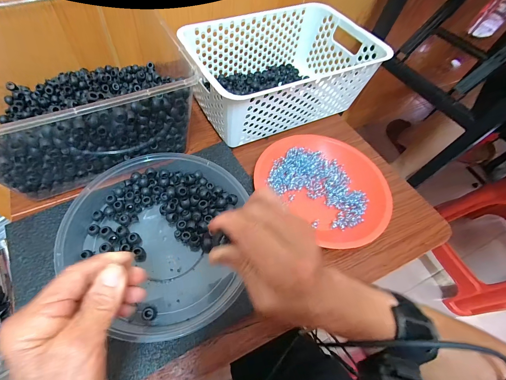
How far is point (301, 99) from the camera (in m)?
0.389
